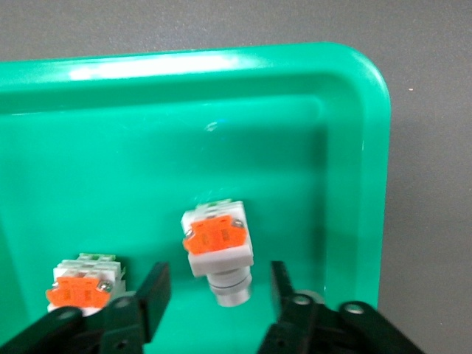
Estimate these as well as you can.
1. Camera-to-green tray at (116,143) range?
17.6 cm
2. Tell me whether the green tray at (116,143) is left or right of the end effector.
left
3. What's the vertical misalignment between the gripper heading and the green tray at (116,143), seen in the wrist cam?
up 8.4 cm
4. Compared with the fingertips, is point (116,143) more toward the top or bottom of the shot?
top
